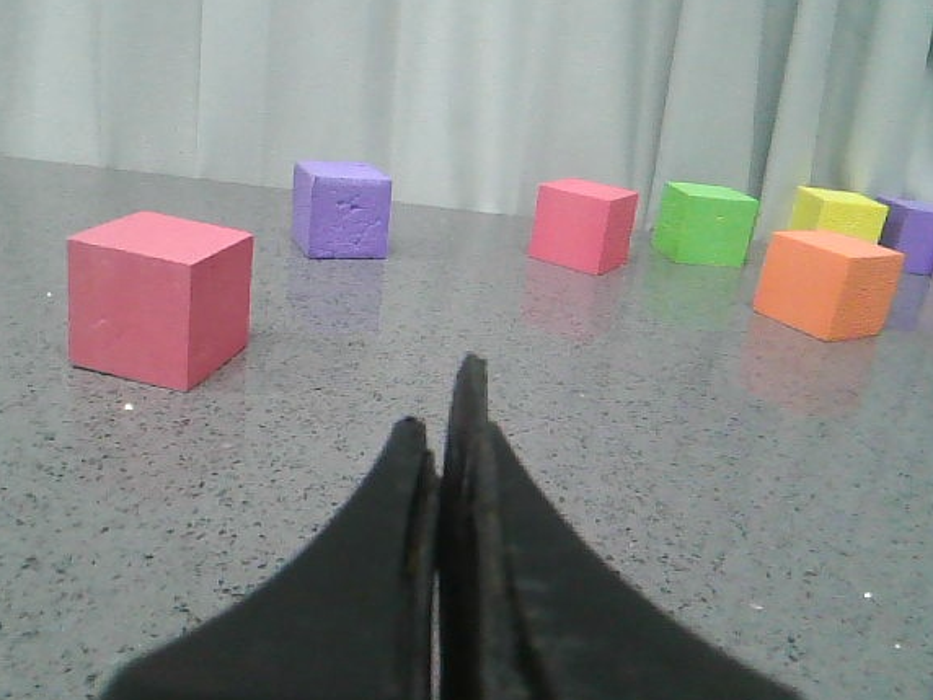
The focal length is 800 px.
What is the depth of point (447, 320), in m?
0.486
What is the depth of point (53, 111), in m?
0.754
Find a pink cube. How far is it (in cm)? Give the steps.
Position in the image: (157, 281)
Endpoints: (70, 296), (249, 304)
Apparent size = √((249 − 70)² + (304 − 296)²) = 179 px
True size ≈ 8.0 cm
Depth = focal length × true size / apparent size = 800 × 8.0 / 179 = 35.8 cm
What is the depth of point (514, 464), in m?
0.104
